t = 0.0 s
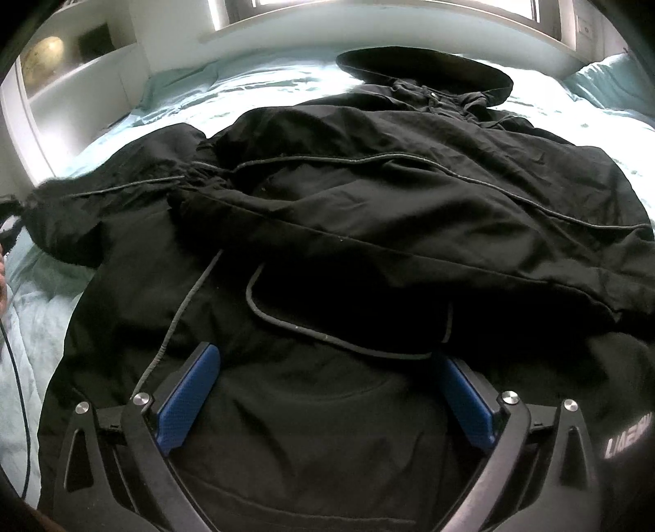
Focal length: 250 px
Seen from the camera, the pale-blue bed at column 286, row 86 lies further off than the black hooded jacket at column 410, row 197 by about 28.9 cm.
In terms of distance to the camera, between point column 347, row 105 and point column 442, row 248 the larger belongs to point column 347, row 105.
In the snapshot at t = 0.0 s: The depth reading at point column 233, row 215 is 12.4 cm.
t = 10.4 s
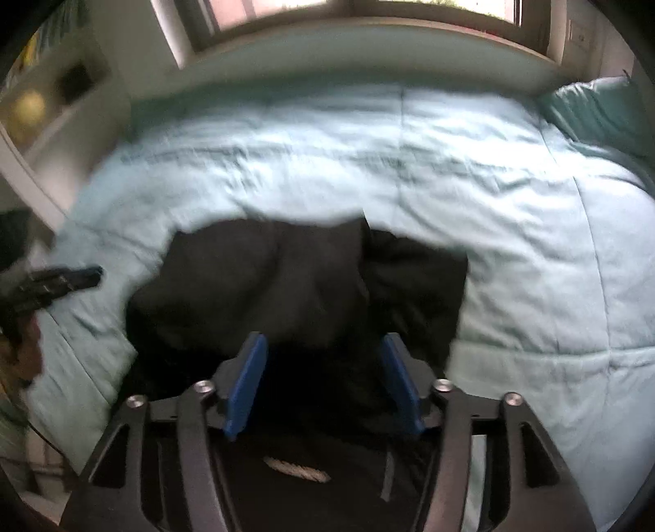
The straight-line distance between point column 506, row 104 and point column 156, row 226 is 91.0 cm.
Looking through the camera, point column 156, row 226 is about 47.7 cm away.
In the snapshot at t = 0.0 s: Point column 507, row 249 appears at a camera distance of 9.4 cm.
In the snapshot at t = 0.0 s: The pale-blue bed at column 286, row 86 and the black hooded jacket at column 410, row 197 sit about 46.3 cm from each other.
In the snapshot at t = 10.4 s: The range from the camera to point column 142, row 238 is 47.0 cm.
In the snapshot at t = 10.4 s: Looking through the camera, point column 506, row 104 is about 40.8 cm away.
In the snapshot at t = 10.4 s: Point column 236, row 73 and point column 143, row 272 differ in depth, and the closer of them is point column 143, row 272.
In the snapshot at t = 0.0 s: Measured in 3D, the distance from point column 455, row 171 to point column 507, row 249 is 6.6 cm.
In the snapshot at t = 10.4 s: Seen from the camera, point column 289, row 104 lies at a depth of 59.4 cm.
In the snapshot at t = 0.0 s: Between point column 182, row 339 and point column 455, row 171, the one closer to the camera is point column 182, row 339.
